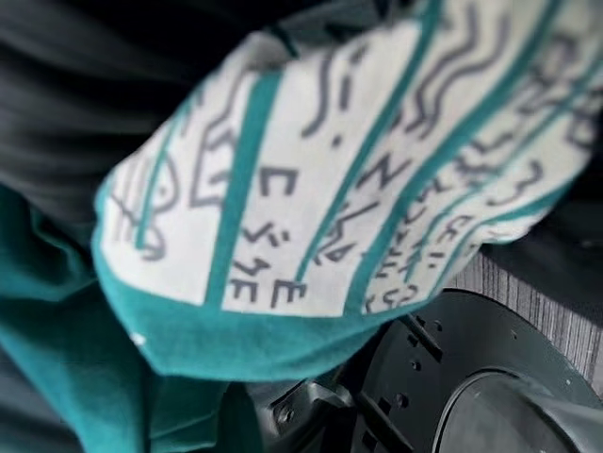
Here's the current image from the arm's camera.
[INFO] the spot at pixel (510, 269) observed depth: 75 mm.
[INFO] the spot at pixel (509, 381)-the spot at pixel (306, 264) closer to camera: The spot at pixel (306, 264).
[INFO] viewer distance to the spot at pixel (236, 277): 62 mm.
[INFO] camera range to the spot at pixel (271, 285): 65 mm.
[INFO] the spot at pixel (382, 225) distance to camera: 63 mm.
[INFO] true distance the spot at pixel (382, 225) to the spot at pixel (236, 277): 32 mm.
